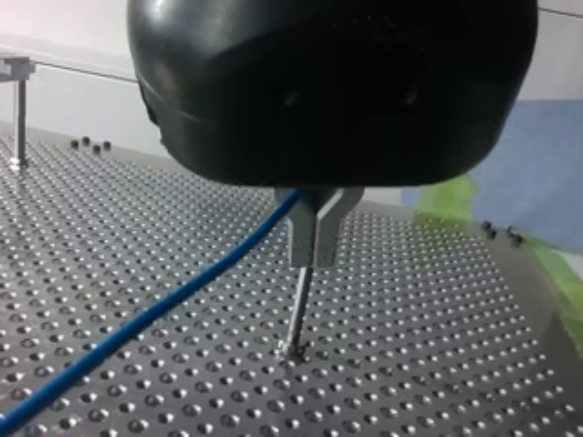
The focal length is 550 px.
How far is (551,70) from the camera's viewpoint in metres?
1.238

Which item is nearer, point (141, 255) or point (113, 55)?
point (141, 255)

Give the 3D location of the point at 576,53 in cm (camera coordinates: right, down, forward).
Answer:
(60.7, -35.1, 122.2)

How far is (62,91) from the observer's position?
121.2 cm

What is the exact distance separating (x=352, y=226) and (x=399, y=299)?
0.165m

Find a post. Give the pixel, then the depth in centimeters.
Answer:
(297, 310), 33.3 centimeters

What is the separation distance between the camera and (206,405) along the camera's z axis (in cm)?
27.8

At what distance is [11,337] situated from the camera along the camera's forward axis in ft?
0.989

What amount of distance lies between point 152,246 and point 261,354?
165 millimetres

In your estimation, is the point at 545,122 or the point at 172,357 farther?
the point at 545,122

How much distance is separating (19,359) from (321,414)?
0.162m

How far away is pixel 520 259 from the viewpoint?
600 millimetres

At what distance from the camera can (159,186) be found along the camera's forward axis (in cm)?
61.0

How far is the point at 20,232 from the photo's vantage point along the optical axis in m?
0.433

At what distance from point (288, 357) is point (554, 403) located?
165 millimetres

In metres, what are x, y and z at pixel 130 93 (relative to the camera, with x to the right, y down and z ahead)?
(-0.347, -0.268, 1.188)

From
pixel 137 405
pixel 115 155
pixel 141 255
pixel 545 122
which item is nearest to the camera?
pixel 137 405

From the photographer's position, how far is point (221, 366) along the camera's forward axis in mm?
313
